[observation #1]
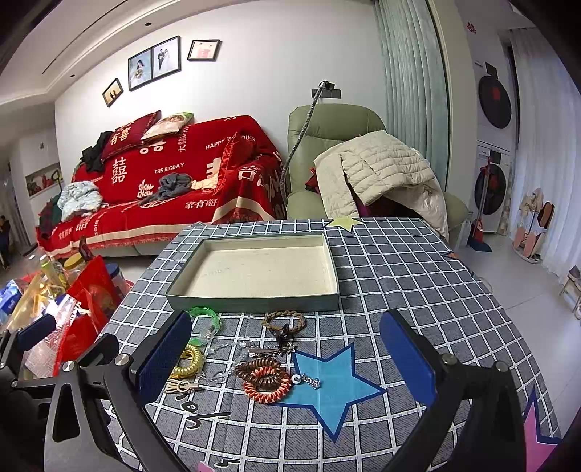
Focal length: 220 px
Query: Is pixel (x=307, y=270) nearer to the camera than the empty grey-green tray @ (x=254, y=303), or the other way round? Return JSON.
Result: {"estimate": "empty grey-green tray @ (x=254, y=303)"}
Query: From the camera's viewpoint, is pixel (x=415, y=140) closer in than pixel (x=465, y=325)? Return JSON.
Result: {"estimate": false}
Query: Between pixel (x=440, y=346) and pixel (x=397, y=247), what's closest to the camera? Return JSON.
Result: {"estimate": "pixel (x=440, y=346)"}
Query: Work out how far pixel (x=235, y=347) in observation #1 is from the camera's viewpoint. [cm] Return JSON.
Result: {"estimate_cm": 29.0}
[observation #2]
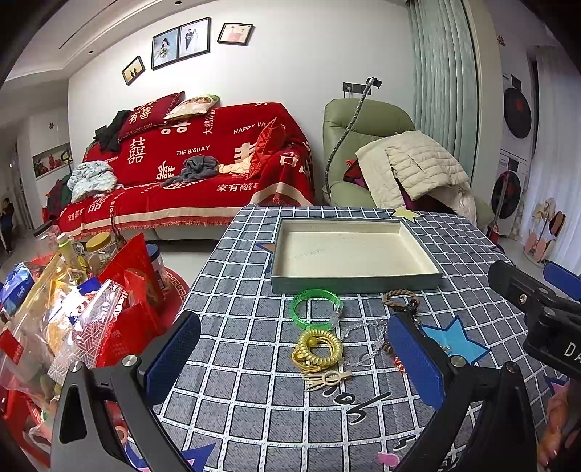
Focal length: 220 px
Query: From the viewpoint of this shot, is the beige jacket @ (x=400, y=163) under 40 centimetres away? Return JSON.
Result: {"estimate": false}
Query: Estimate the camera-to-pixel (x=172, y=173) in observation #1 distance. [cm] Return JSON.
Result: {"estimate_cm": 149.5}
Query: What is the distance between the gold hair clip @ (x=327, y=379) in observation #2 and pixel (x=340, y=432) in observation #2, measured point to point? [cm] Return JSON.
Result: {"estimate_cm": 6.6}
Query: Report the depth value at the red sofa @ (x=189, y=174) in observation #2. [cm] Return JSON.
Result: {"estimate_cm": 134.3}
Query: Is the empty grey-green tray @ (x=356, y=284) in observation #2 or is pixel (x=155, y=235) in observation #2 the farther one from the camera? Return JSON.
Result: {"estimate": "pixel (x=155, y=235) in observation #2"}
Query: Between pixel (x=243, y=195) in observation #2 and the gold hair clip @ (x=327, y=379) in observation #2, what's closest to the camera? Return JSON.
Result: {"estimate": "gold hair clip @ (x=327, y=379) in observation #2"}
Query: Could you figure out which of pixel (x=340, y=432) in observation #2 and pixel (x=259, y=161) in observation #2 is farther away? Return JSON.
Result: {"estimate": "pixel (x=259, y=161) in observation #2"}
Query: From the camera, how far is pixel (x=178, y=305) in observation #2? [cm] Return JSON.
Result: {"estimate_cm": 58.6}
